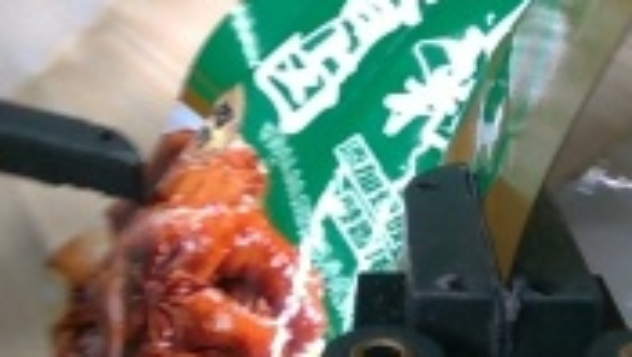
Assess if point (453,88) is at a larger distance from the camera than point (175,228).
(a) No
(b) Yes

a

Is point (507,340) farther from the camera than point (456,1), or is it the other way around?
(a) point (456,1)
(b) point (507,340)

a

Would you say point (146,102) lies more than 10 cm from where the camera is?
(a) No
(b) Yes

b

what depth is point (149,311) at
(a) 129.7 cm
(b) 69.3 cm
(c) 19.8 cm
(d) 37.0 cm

c

